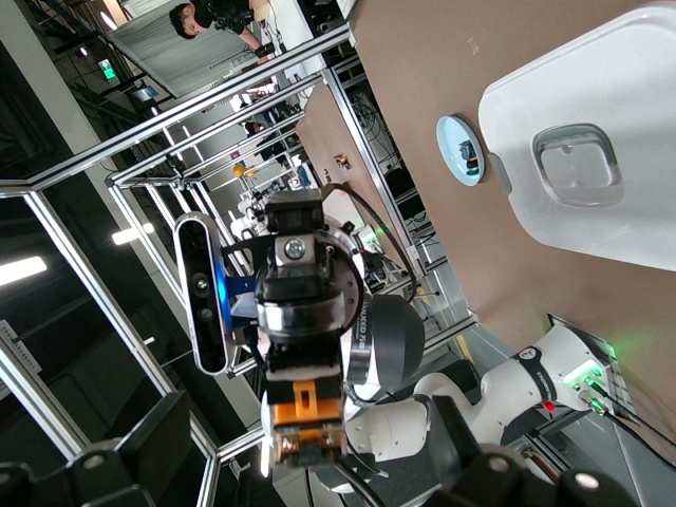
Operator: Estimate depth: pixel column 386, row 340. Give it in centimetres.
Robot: 46.0 cm
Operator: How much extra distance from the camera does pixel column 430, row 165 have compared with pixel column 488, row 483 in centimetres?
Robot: 116.7 cm
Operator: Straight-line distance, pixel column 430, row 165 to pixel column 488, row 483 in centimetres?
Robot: 123.7 cm
